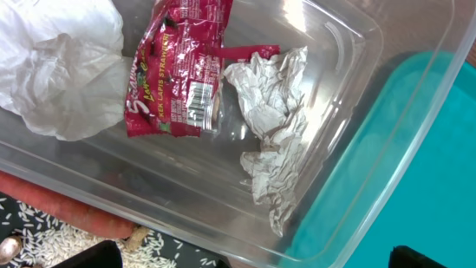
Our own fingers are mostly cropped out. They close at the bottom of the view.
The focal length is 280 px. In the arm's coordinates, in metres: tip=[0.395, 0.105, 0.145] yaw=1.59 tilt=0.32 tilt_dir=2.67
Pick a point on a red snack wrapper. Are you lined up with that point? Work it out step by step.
Red snack wrapper: at (180, 55)
Spot straight below the gripper: (227, 167)
Gap right in the image: about -0.034 m
Gap up in the image: about 0.086 m
Image right, in the arm's axes = (cos(yaw), sin(yaw)) = (cos(1.59), sin(1.59)) = (-0.019, 1.000)
Image up, in the arm's axes = (-sin(yaw), cos(yaw)) = (-1.000, -0.019)
Move = gap right * image right + gap up * image up = -0.034 * (-0.019, 1.000) + 0.086 * (-1.000, -0.019) = (-0.085, -0.036) m
Goal = tip + move = (0.395, 0.105) + (-0.085, -0.036) = (0.310, 0.069) m
Length of the move = sqrt((-0.085)^2 + (-0.036)^2) = 0.092 m
Lined up (within 0.02 m)? 0.092 >= 0.02, so no
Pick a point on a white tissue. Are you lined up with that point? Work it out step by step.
White tissue: at (265, 79)
Spot straight below the gripper: (227, 167)
Gap right in the image: about 0.026 m
Gap up in the image: about 0.071 m
Image right, in the arm's axes = (cos(yaw), sin(yaw)) = (cos(1.59), sin(1.59)) = (-0.019, 1.000)
Image up, in the arm's axes = (-sin(yaw), cos(yaw)) = (-1.000, -0.019)
Move = gap right * image right + gap up * image up = 0.026 * (-0.019, 1.000) + 0.071 * (-1.000, -0.019) = (-0.071, 0.025) m
Goal = tip + move = (0.395, 0.105) + (-0.071, 0.025) = (0.324, 0.130) m
Length of the move = sqrt((-0.071)^2 + 0.025^2) = 0.075 m
Lined up (within 0.02 m)? 0.075 >= 0.02, so no
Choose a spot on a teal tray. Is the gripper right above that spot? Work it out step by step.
Teal tray: at (456, 213)
Spot straight below the gripper: (227, 167)
Gap right in the image: about 0.231 m
Gap up in the image: about -0.054 m
Image right, in the arm's axes = (cos(yaw), sin(yaw)) = (cos(1.59), sin(1.59)) = (-0.019, 1.000)
Image up, in the arm's axes = (-sin(yaw), cos(yaw)) = (-1.000, -0.019)
Move = gap right * image right + gap up * image up = 0.231 * (-0.019, 1.000) + (-0.054) * (-1.000, -0.019) = (0.050, 0.232) m
Goal = tip + move = (0.395, 0.105) + (0.050, 0.232) = (0.445, 0.337) m
Length of the move = sqrt(0.050^2 + 0.232^2) = 0.237 m
Lined up (within 0.02 m)? 0.237 >= 0.02, so no
